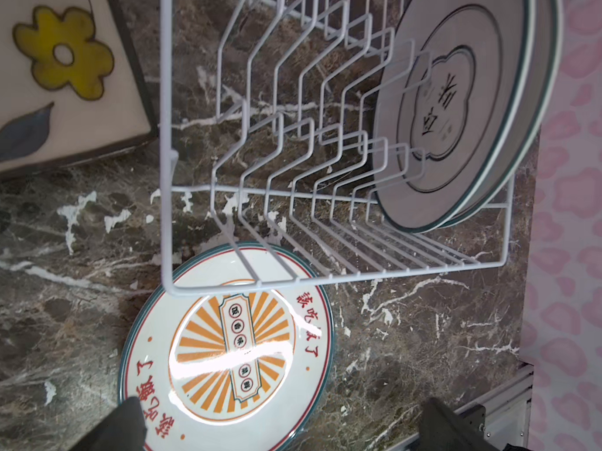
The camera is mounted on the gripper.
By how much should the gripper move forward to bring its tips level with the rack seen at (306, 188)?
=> 23.9 cm
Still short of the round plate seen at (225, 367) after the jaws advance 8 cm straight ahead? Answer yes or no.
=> yes
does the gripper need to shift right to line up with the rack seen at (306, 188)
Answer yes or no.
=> yes
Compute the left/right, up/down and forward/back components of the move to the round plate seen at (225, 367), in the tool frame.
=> left: 5.1 cm, then down: 12.7 cm, then forward: 13.1 cm
